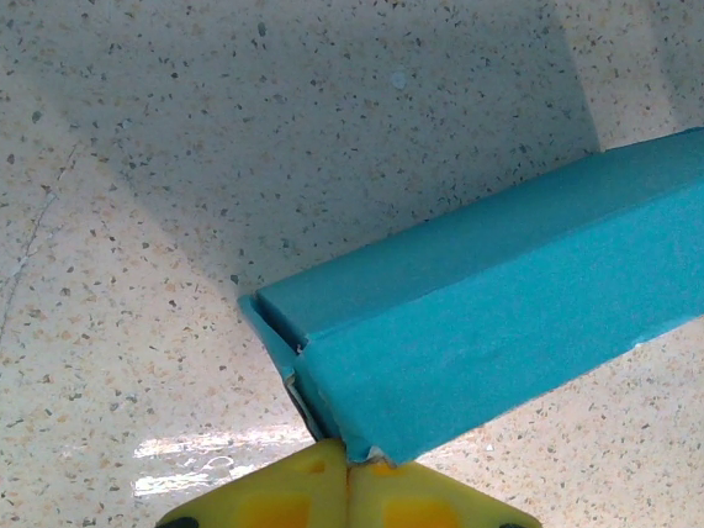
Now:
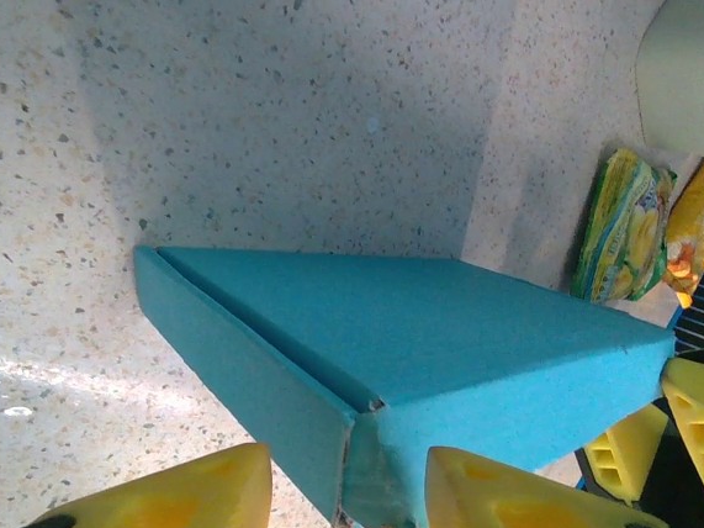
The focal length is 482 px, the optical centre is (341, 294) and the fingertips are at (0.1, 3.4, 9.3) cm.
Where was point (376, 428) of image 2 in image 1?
[307, 368]
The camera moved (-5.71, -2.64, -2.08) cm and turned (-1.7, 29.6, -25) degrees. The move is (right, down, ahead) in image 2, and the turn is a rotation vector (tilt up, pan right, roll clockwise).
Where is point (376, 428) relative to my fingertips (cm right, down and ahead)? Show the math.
Same point in image 1: (307, 368)
Lens distortion: small
With the camera's turn undone = (307, 368) rotated by (1.7, -29.6, 25) degrees = (-4, 280)
Disparity in x = -4 - 376 = -380 px
Pixels from centre = -4 - 341 = -345 px
Depth = (focal length * move right - pixels from centre * move ahead) / disparity = (482 * (-5.71) - (-345) * (-2.08)) / (-380) = (-2752.22 - 717.6) / (-380) = -3469.82 / (-380) = 9.1 cm
Right of the camera = (x - centre x) * depth / focal length = (376 - 341) * 9.1 / 482 = 0.7 cm
Down from the camera = (y - centre y) * depth / focal length = (428 - 294) * 9.1 / 482 = 2.5 cm
Offset = (right, down, depth) - fingertips = (0.7, 2.5, 9.1) - (0.1, 3.4, 9.3) = (0.6, -0.9, -0.2) cm
If I closed now, would that point be between the fingertips? yes
